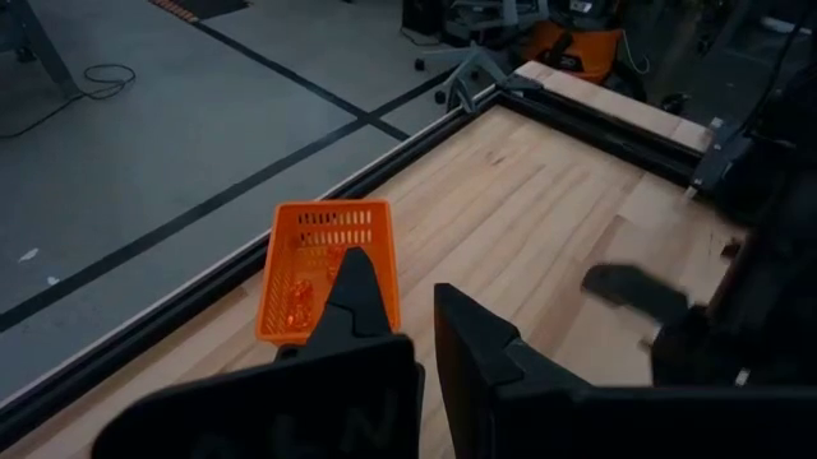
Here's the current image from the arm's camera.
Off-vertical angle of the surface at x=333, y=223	9 deg
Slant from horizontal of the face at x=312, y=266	8 deg
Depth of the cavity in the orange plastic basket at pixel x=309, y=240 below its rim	55 mm
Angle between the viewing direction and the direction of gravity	43 deg
